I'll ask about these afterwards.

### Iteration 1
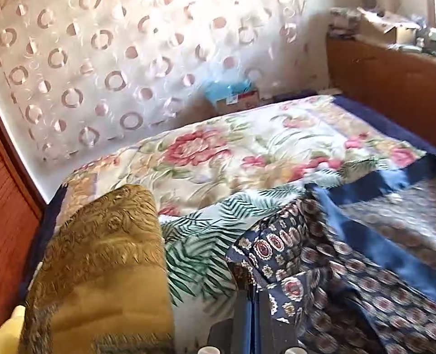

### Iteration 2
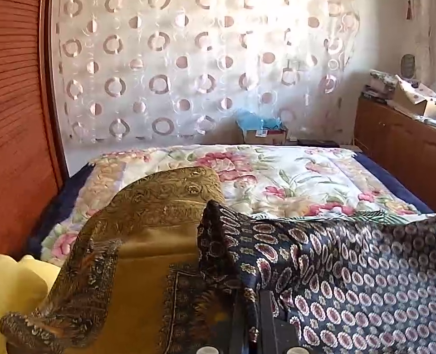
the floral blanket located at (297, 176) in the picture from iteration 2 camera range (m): 1.083
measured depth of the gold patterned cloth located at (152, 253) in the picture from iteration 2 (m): 0.231
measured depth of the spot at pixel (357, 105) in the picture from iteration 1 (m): 1.158
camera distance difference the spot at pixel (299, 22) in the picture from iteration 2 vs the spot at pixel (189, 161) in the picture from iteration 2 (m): 0.480
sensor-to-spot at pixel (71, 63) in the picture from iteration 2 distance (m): 1.608
